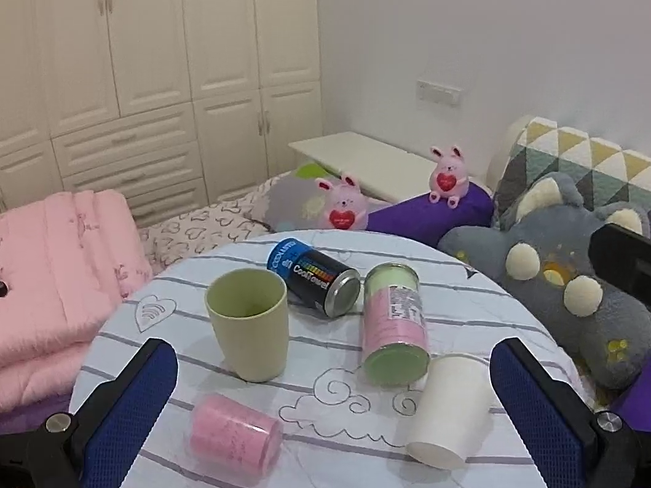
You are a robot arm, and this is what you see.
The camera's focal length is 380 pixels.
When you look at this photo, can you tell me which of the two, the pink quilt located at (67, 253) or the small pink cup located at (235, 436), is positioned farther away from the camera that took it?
pink quilt
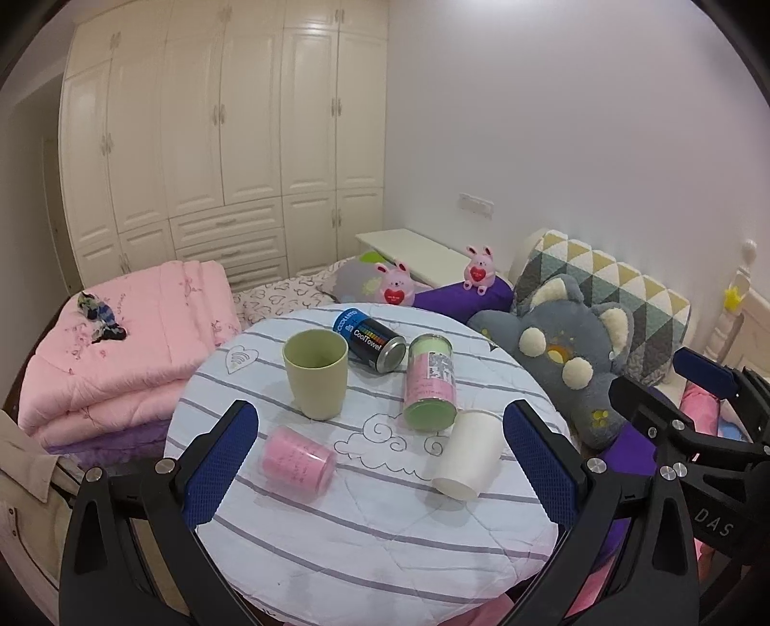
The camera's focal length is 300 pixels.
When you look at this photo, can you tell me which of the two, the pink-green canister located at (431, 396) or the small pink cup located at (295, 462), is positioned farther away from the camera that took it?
pink-green canister
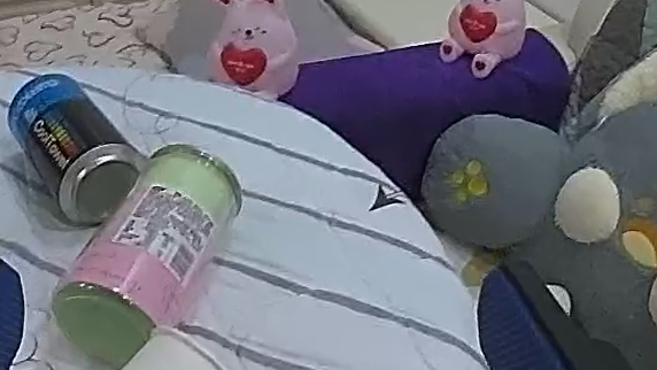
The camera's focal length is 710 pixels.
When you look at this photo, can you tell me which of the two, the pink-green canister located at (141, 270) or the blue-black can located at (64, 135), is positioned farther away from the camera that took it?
blue-black can
